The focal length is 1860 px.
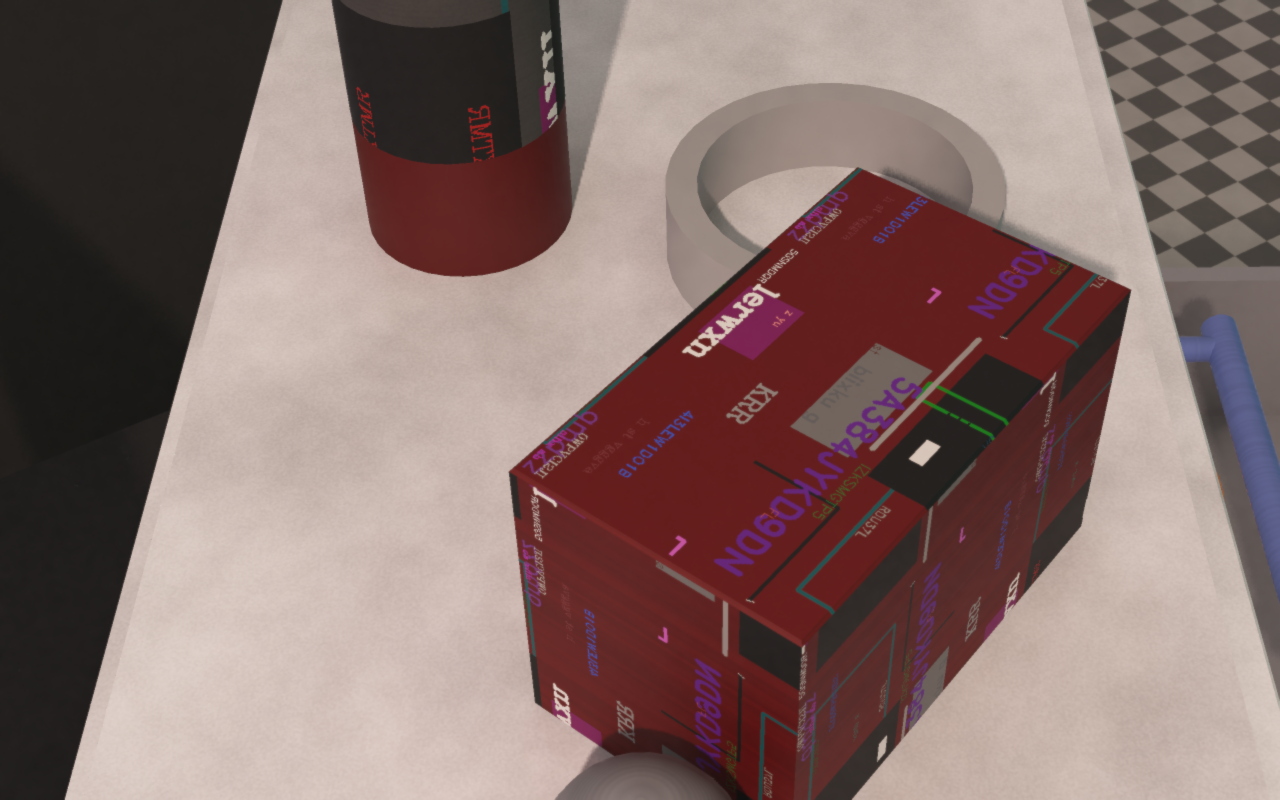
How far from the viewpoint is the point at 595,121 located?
577mm

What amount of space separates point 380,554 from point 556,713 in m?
0.067

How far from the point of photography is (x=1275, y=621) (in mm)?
690

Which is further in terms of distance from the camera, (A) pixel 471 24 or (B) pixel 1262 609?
(B) pixel 1262 609

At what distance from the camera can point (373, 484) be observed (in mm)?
471

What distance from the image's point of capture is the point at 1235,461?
2.451ft

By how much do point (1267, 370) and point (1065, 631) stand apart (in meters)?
0.355

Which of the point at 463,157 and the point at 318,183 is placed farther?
the point at 318,183

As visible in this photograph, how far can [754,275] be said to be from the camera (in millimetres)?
405

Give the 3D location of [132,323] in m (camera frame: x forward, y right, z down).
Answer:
(1.163, -0.317, -0.048)

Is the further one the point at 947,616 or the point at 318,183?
the point at 318,183

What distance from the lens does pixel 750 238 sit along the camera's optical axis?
53.5 centimetres

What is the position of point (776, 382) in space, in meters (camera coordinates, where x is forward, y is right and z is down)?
(0.381, 0.028, -0.004)

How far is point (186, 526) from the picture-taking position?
0.463m

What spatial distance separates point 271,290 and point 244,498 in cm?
7.9

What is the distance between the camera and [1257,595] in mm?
698

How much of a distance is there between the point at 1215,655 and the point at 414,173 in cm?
24.0

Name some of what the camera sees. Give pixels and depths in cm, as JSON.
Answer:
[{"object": "box", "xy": [815, 494], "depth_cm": 35.9}]
